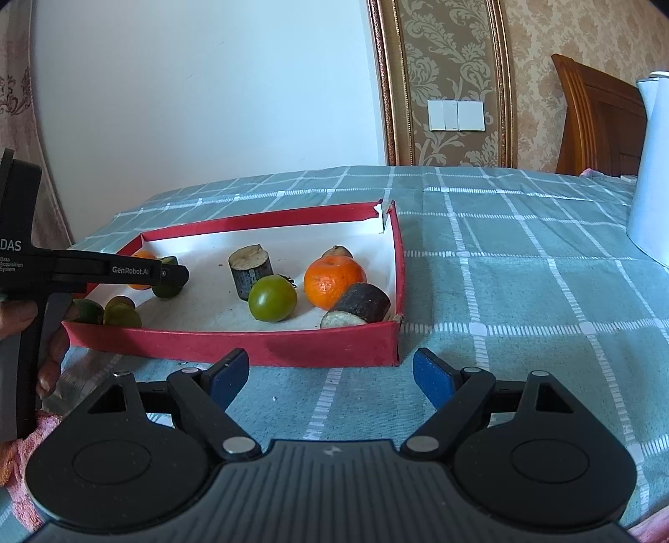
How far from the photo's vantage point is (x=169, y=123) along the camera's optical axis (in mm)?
797

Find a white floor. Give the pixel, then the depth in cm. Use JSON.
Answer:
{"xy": [202, 304], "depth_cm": 25.6}

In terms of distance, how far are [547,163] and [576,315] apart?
971 millimetres

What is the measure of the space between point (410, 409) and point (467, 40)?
3.069ft

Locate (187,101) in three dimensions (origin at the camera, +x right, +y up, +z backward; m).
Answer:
(-0.438, 0.537, -0.767)

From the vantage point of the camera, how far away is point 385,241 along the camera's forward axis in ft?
1.01

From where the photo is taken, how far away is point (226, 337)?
0.559ft

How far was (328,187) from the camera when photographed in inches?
20.52

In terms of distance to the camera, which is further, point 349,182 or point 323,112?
point 323,112

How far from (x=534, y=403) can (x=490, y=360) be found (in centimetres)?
11.2

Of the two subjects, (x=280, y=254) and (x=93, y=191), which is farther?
(x=93, y=191)

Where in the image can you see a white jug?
(652, 167)

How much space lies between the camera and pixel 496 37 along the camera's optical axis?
0.61 m

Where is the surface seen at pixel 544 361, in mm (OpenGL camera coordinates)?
(132, -52, -157)

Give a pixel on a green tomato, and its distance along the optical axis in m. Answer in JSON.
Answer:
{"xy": [273, 299], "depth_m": 0.212}

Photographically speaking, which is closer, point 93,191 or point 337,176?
point 337,176

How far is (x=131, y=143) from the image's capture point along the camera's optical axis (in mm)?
812

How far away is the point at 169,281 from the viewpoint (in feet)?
0.84

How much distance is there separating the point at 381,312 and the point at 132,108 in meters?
1.05

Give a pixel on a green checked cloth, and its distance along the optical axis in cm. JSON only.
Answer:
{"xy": [523, 272], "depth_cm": 24.0}

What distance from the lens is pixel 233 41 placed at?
26.81 inches
